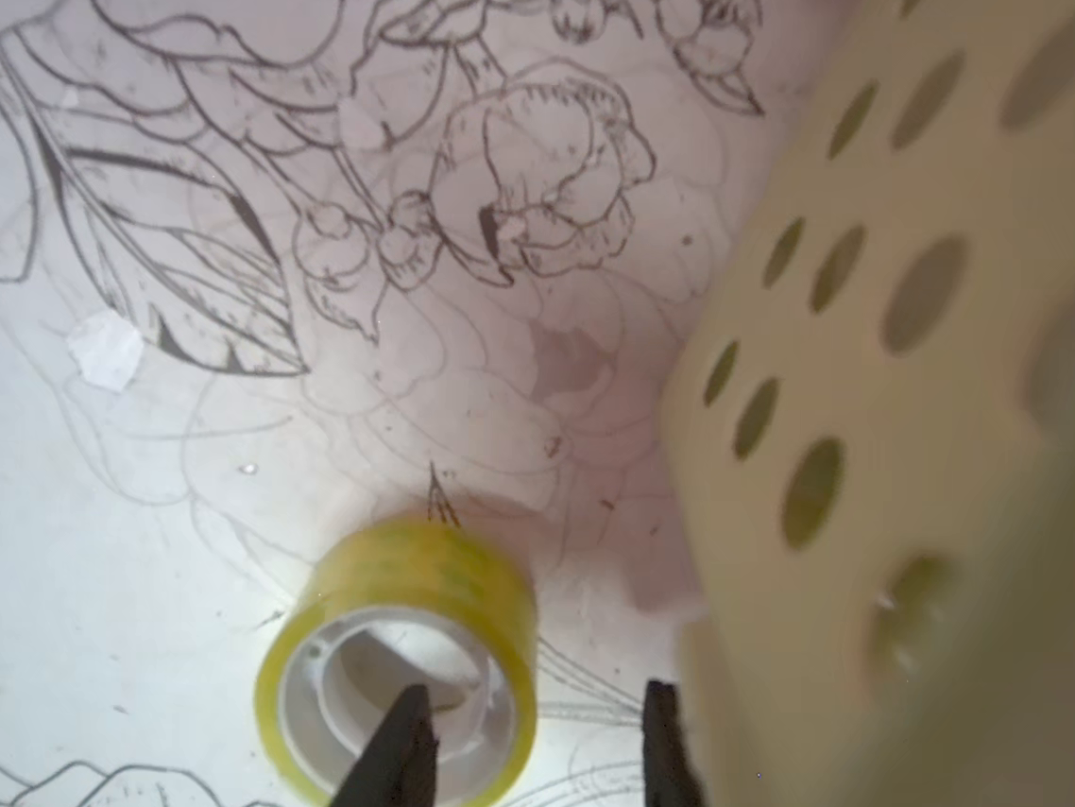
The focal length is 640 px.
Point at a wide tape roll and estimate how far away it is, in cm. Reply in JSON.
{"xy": [418, 606], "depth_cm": 9.5}
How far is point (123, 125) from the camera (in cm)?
9.3
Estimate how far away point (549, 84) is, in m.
0.092
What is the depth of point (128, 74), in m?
0.091
